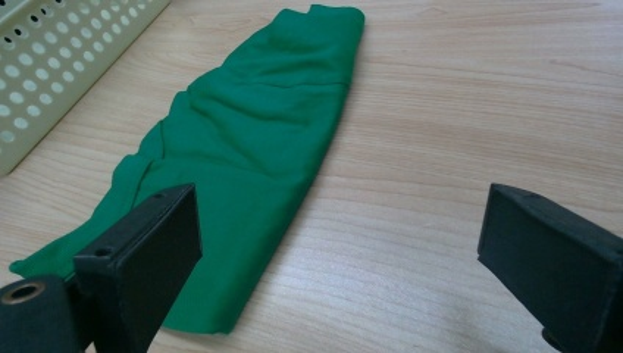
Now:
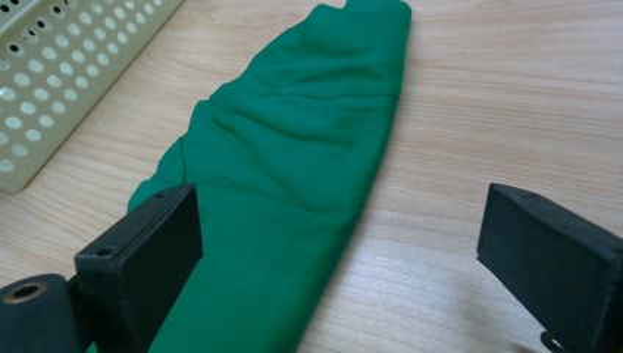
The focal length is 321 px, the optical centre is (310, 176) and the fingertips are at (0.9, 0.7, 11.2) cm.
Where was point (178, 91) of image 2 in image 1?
[159, 86]
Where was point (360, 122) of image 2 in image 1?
[315, 105]
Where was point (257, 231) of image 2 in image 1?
[226, 193]
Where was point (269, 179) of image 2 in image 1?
[237, 152]
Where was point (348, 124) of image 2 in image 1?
[305, 106]
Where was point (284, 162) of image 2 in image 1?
[250, 138]
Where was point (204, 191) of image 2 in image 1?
[181, 163]
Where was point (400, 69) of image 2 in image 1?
[350, 63]
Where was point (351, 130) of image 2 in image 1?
[308, 111]
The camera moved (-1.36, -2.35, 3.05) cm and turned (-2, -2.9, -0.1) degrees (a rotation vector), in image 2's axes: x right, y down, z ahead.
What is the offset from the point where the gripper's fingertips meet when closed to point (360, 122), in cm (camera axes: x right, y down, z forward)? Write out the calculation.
Match in image 1: (315, 105)
Lens distortion: small
Without the rotation = (315, 105) rotated by (2, 2.9, 0.1) degrees = (332, 93)
Shift in y = 93 - 122 = -29 px
Pixels from centre = 93 - 176 = -83 px
Depth = (focal length * move down - pixels from centre * move ahead) / shift = (321 * (-2.35) - (-83) * 3.05) / (-29) = (-754.35 - (-253.15)) / (-29) = -501.2 / (-29) = 17.3 cm
Right of the camera = (x - centre x) * depth / focal length = (360 - 310) * 17.3 / 321 = 2.7 cm
Down from the camera = (y - centre y) * depth / focal length = (122 - 176) * 17.3 / 321 = -2.9 cm
Offset = (right, down, depth) - fingertips = (2.7, -2.9, 17.3) - (0.9, 0.7, 11.2) = (1.8, -3.6, 6.1) cm
Would the fingertips close on that exact spot? no
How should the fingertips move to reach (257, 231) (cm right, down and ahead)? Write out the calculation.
Match in image 1: (226, 193)
Lens distortion: small
Without the rotation = (226, 193) rotated by (2, 2.9, 0.1) degrees = (243, 182)
Shift in y = 182 - 231 = -49 px
Pixels from centre = 182 - 176 = 6 px
Depth = (focal length * move down - pixels from centre * move ahead) / shift = (321 * (-2.35) - 6 * 3.05) / (-49) = (-754.35 - 18.3) / (-49) = -772.65 / (-49) = 15.8 cm
Right of the camera = (x - centre x) * depth / focal length = (257 - 310) * 15.8 / 321 = -2.6 cm
Down from the camera = (y - centre y) * depth / focal length = (231 - 176) * 15.8 / 321 = 2.7 cm
Offset = (right, down, depth) - fingertips = (-2.6, 2.7, 15.8) - (0.9, 0.7, 11.2) = (-3.5, 2.0, 4.6) cm
Would the fingertips close on that exact spot? no
